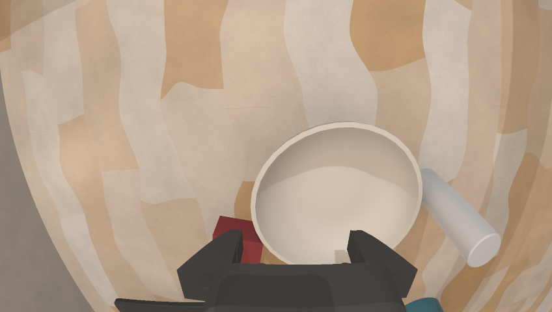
Operator: Looking at this photo, what's the depth of the point at 137,177?
1. 0.09 m
2. 0.20 m
Robot: 2
Operator: Which is nearer to us in this shot, the cylinder at pixel 459,220 or the point at 187,19?
1. the point at 187,19
2. the cylinder at pixel 459,220
Robot: 2
Operator: What's the camera depth reading for the bowl at pixel 335,192?
1. 0.19 m
2. 0.06 m
3. 0.10 m
4. 0.35 m
Robot: 1
Operator: how far away is the cylinder at pixel 459,220 from the bowl at pixel 335,192
1. 0.13 m
2. 0.09 m
Robot: 2
Operator: Are the camera and the point at 282,96 separated by more than 0.09 m?
1. Yes
2. No
Robot: 1
Operator: how far is the point at 282,96 from the point at 56,293 in real life
1. 0.69 m
2. 1.18 m
Robot: 1
Operator: Tell me if the point at 411,212 is beyond 0.08 m from the camera.
1. Yes
2. No
Robot: 1
